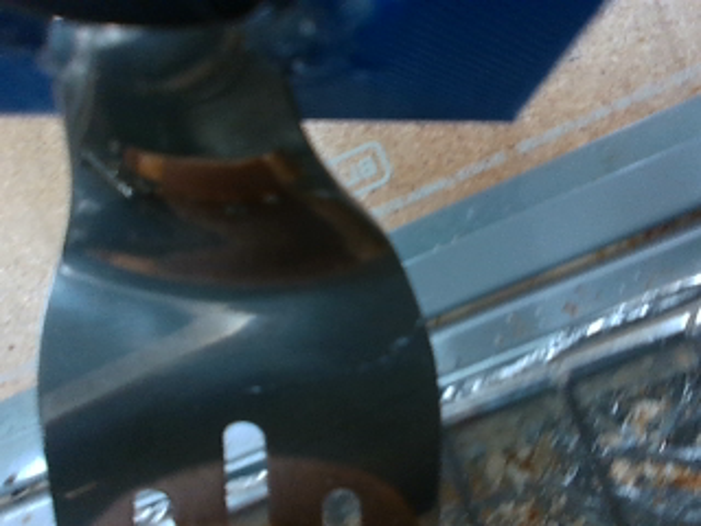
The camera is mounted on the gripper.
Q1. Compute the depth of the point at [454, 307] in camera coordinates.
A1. 0.151 m

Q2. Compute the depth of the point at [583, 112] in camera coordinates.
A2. 0.214 m

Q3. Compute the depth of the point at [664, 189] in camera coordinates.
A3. 0.145 m

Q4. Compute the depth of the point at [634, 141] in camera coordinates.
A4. 0.149 m

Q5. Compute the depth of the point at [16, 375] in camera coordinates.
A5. 0.249 m

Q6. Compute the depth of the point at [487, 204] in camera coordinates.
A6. 0.154 m

